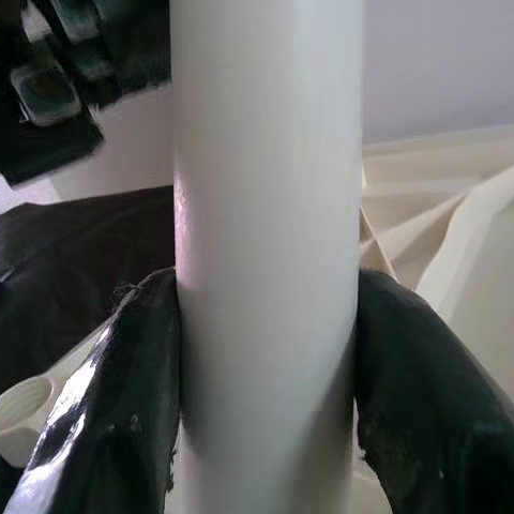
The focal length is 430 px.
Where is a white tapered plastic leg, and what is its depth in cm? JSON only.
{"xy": [266, 70], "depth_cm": 6.4}
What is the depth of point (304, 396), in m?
0.072
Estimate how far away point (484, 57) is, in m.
0.434
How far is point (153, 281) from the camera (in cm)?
8.7
